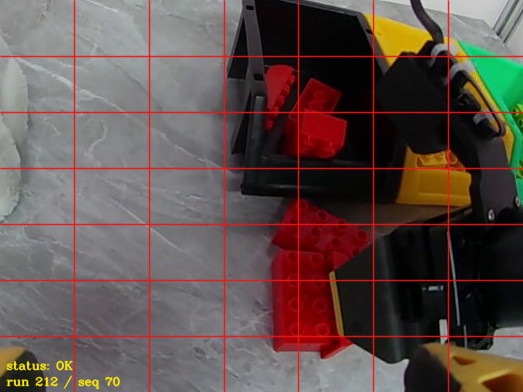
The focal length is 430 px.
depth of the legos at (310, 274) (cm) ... 27
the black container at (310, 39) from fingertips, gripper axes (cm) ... right by 8, up by 1, forward by 34
